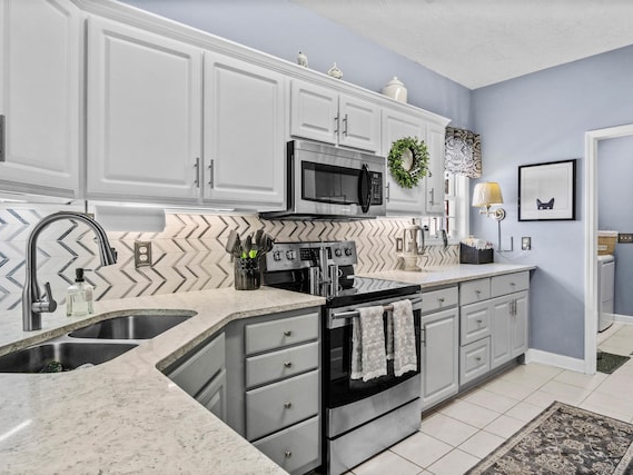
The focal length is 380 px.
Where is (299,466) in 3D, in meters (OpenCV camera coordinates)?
(-0.08, 1.10, 1.85)

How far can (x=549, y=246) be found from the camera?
363 cm

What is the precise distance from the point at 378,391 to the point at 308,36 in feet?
7.89

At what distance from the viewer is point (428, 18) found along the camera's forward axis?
9.14 ft

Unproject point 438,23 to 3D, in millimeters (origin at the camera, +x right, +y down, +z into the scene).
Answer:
(919, -1602, 2857)

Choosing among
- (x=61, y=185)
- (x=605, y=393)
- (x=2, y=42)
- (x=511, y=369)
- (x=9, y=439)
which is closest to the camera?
(x=9, y=439)

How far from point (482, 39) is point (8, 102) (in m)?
3.20

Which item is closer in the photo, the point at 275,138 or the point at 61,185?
the point at 61,185

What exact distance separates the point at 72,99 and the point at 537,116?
12.7 ft

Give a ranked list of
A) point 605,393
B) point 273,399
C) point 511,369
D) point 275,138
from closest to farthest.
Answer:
point 273,399 < point 275,138 < point 605,393 < point 511,369

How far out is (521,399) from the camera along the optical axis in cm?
284

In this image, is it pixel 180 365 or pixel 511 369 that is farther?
pixel 511 369

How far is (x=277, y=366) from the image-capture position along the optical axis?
1.77 metres

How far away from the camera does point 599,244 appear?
4.96 m

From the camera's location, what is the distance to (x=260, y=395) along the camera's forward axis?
172cm

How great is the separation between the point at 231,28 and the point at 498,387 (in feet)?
10.7

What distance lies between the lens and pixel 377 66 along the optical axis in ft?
10.5

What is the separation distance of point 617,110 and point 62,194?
405 centimetres

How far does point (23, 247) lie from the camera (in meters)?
1.68

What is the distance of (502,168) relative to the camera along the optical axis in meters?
3.97

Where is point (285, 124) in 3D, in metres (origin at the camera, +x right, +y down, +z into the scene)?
(-0.18, -0.65, 2.21)

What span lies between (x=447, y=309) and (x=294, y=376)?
1323mm

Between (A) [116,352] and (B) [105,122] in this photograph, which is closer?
(A) [116,352]
